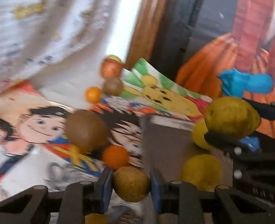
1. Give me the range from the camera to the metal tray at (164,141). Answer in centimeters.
approximately 35.8 cm
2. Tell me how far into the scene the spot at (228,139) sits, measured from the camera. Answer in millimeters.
approximately 218 mm
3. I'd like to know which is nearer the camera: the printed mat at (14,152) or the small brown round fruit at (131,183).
the small brown round fruit
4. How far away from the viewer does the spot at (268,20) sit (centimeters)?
approximately 69.3 cm
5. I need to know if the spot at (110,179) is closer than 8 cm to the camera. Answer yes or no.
no
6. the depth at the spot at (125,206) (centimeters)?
approximately 20.9 cm
